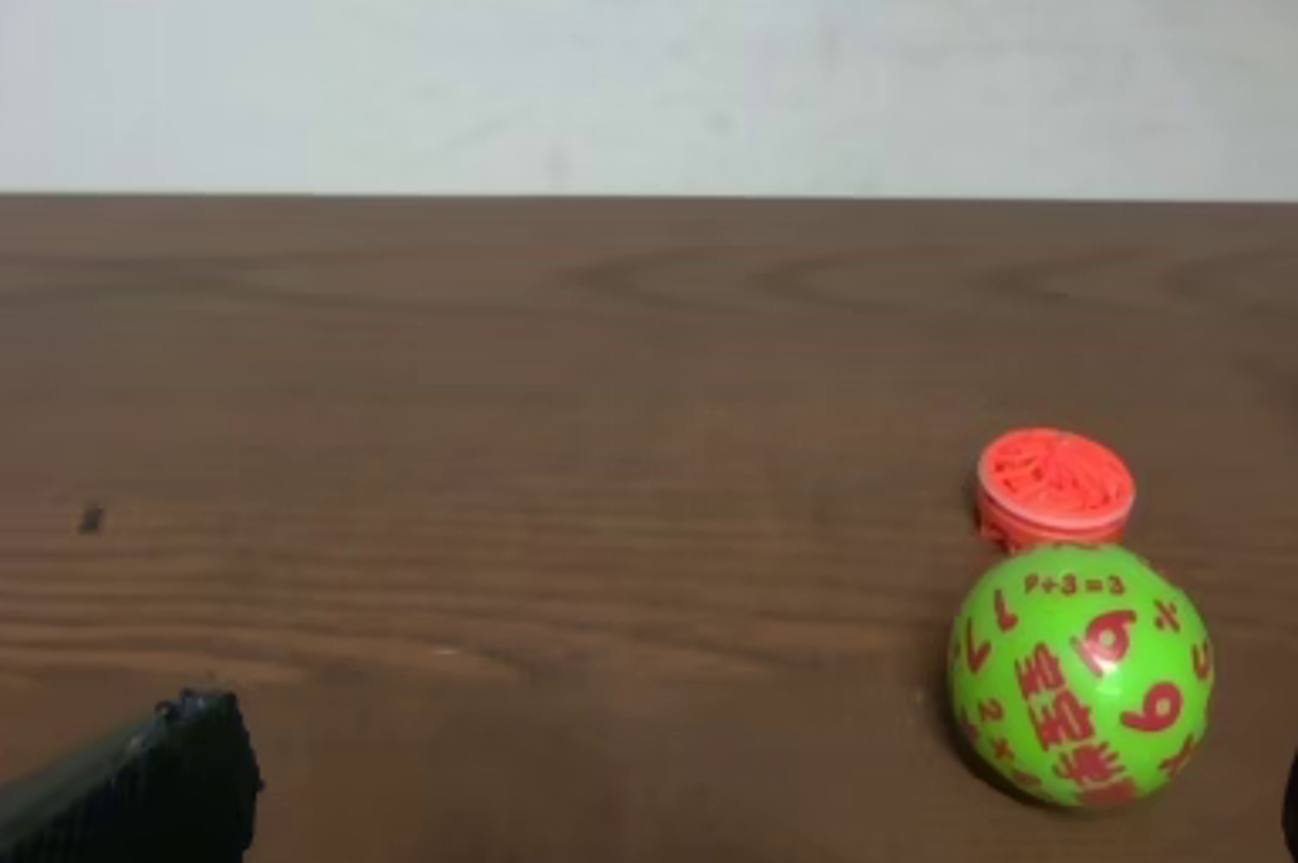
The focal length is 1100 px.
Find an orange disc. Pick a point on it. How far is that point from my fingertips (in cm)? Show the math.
Where the fingertips would meet: at (743, 750), depth ≈ 9.5 cm
Orange disc: at (1056, 483), depth ≈ 36.6 cm
Ahead = object depth - fingertip depth = 36.6 - 9.5 = 27.1 cm
Right of the fingertips ≈ 10.2 cm
Down from the fingertips ≈ 0.7 cm
Straight-line distance = √(ahead² + right² + down²) = √(27.1² + 10.2² + 0.7²) = 29.0 cm
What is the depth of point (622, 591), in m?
0.353
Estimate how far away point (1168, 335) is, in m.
0.502
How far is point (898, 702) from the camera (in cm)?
31.8
